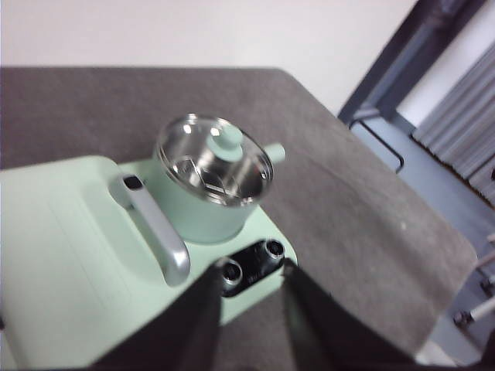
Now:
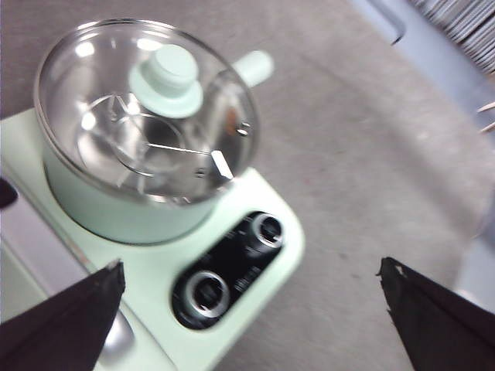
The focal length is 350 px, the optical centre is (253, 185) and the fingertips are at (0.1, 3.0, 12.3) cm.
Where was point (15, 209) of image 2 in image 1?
[142, 191]
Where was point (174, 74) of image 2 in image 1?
[231, 138]
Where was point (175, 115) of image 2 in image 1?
[226, 160]
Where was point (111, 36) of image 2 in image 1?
[199, 125]
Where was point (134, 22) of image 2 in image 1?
[213, 118]
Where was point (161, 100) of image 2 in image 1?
[221, 151]
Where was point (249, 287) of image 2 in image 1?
[256, 282]
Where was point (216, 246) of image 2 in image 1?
[239, 252]
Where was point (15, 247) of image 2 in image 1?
[141, 208]
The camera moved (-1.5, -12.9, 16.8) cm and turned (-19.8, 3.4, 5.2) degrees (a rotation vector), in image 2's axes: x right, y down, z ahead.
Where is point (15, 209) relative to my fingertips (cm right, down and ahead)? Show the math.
Same point in image 1: (142, 191)
Lens distortion: small
Corrected for the turn = (142, 191) rotated by (19.8, -3.4, -5.2) degrees = (107, 77)
Parallax in y = 77 - 209 = -132 px
Pixels from centre = 77 - 185 = -108 px
Depth = (focal length · move down - pixels from centre · move ahead) / parallax = (350 · (-12.9) - (-108) · 16.8) / (-132) = (-4515 - (-1814.4)) / (-132) = -2700.6 / (-132) = 20.5 cm
Right of the camera = (x - centre x) · depth / focal length = (15 - 253) · 20.5 / 350 = -13.9 cm
Down from the camera = (y - centre y) · depth / focal length = (209 - 185) · 20.5 / 350 = 1.4 cm
From the fingertips = (right, down, depth) - fingertips = (-13.9, 1.4, 20.5) - (0.1, 3.0, 12.3) = (-14.0, -1.6, 8.2) cm
Would the fingertips close on that exact spot? no
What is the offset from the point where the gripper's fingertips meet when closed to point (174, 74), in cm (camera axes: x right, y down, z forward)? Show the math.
Same point in image 1: (231, 138)
Lens distortion: small
Corrected for the turn = (231, 138) rotated by (19.8, -3.4, -5.2) degrees = (195, 6)
Parallax in y = 6 - 74 = -68 px
Pixels from centre = 6 - 185 = -179 px
Depth = (focal length · move down - pixels from centre · move ahead) / parallax = (350 · (-12.9) - (-179) · 16.8) / (-68) = (-4515 - (-3007.2)) / (-68) = -1507.8 / (-68) = 22.2 cm
Right of the camera = (x - centre x) · depth / focal length = (174 - 253) · 22.2 / 350 = -5.0 cm
Down from the camera = (y - centre y) · depth / focal length = (74 - 185) · 22.2 / 350 = -7.0 cm
From the fingertips = (right, down, depth) - fingertips = (-5.0, -7.0, 22.2) - (0.1, 3.0, 12.3) = (-5.1, -10.0, 9.9) cm
Would the fingertips close on that exact spot? no
